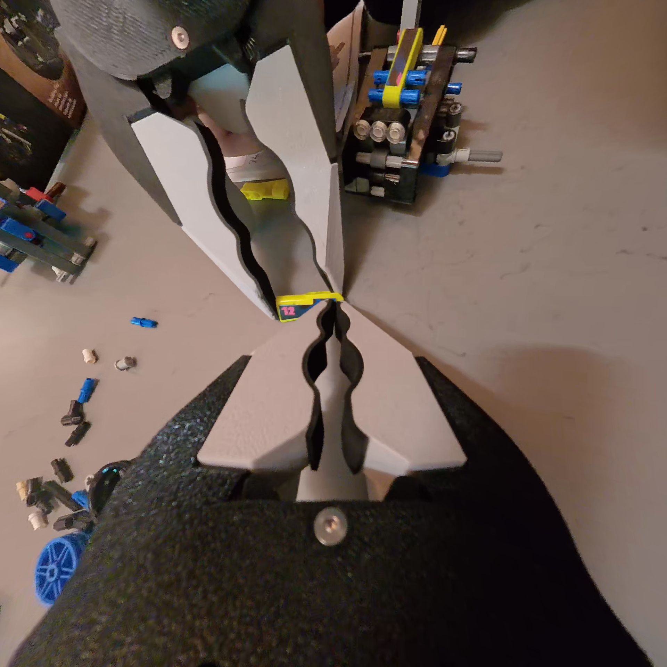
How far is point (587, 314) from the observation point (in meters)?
0.128

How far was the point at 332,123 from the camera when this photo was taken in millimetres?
111

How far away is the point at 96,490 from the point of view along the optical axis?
14.6 cm

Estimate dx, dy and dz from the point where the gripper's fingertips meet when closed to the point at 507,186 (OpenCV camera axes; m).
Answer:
(0.094, -0.065, -0.002)

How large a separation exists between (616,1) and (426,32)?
0.103 meters

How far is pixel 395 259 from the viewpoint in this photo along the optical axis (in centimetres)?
15.6

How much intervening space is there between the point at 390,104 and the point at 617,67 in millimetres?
134

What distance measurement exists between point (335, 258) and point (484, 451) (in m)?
0.105

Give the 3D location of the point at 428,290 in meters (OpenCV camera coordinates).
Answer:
(0.050, -0.023, 0.148)

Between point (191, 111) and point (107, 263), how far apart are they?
136 mm

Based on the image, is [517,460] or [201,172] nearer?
[517,460]

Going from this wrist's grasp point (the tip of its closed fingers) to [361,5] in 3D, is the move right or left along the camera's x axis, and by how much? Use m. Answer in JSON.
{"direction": "right", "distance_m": 0.019}

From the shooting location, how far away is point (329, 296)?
0.152 meters

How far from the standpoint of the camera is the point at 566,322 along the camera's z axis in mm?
130

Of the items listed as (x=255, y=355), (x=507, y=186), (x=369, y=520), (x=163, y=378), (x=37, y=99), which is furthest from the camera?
(x=37, y=99)

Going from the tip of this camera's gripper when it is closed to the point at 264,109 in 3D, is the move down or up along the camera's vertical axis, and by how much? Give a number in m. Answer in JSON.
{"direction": "up", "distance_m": 0.073}

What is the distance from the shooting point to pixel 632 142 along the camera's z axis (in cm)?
14.0

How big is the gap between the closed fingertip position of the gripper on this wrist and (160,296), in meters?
0.123

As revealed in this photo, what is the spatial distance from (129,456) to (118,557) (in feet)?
0.489

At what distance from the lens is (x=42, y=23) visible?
0.721 feet

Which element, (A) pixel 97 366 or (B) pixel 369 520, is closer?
(B) pixel 369 520

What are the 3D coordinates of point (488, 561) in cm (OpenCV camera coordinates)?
(2.5, 3.7, 4.6)

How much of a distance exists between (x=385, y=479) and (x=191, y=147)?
0.464 ft

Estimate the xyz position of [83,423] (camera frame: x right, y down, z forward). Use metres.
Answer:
(-0.157, 0.056, 0.175)

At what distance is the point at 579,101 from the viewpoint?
0.151 meters

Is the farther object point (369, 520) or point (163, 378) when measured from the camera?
point (163, 378)

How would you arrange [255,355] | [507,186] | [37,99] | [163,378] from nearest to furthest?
[255,355] < [507,186] < [163,378] < [37,99]
